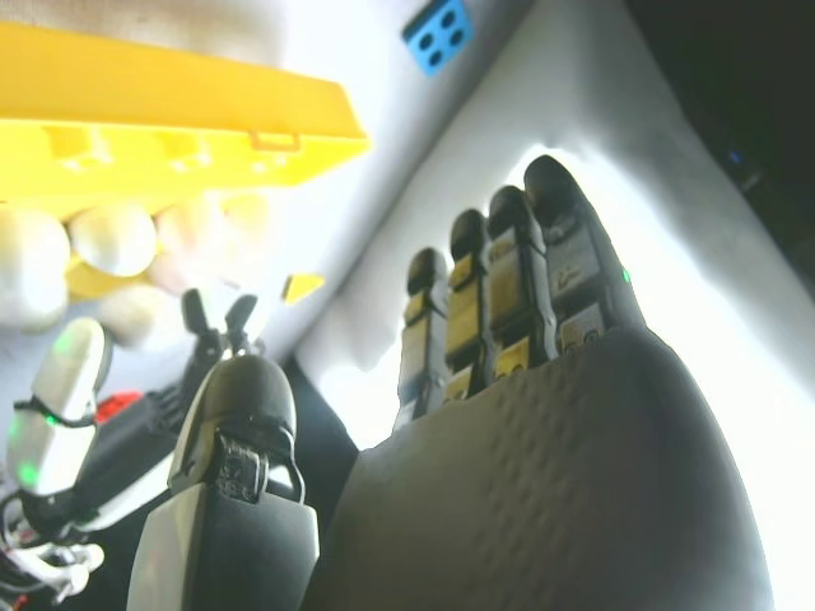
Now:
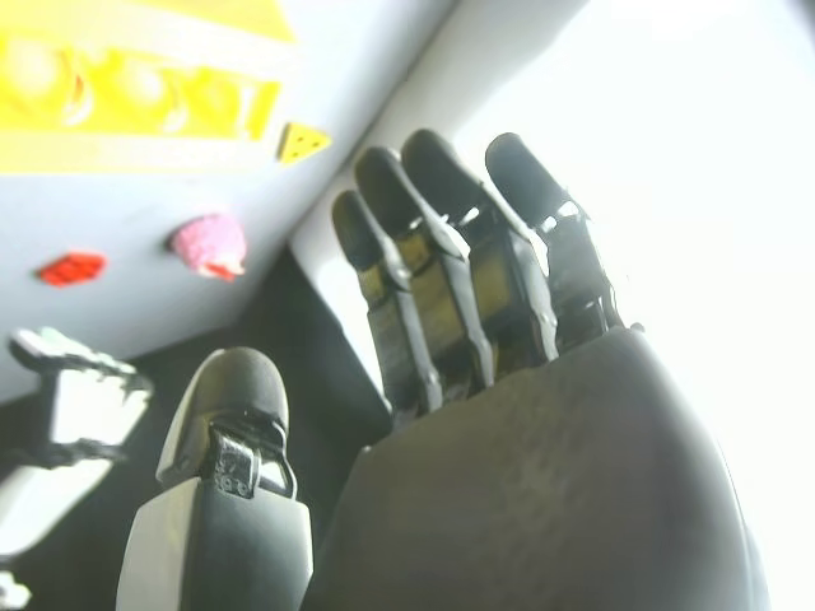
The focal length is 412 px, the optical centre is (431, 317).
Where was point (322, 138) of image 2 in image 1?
[317, 279]
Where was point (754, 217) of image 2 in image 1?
[655, 321]
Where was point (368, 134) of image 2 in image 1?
[354, 270]
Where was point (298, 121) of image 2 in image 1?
[298, 272]
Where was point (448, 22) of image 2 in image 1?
[408, 190]
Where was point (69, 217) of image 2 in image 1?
[118, 368]
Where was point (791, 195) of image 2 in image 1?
[678, 304]
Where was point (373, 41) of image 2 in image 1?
[352, 212]
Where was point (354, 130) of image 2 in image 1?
[343, 267]
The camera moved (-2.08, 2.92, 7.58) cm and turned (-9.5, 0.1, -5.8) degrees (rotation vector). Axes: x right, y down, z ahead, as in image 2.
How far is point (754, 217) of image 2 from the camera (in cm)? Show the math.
In image 1: (655, 321)
Lens distortion: small
With the camera's turn undone = (655, 321) rotated by (9.5, -0.1, 5.8) degrees = (658, 275)
Shift in x = 658 - 754 = -96 px
Pixels from centre = 658 - 431 = 227 px
Depth = (focal length * move right - pixels from centre * move ahead) / shift = (412 * (-2.08) - 227 * 7.58) / (-96) = (-856.96 - 1720.66) / (-96) = -2577.62 / (-96) = 26.9 cm
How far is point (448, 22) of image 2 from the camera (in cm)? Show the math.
In image 1: (408, 190)
Lens distortion: small
With the camera's turn undone = (408, 190) rotated by (9.5, -0.1, 5.8) degrees = (423, 109)
Shift in y = 109 - 22 = 87 px
Pixels from centre = 109 - 317 = -208 px
Depth = (focal length * move down - pixels from centre * move ahead) / shift = (412 * 2.92 - (-208) * 7.58) / 87 = (1203.04 - (-1576.64)) / 87 = 2779.68 / 87 = 32.0 cm
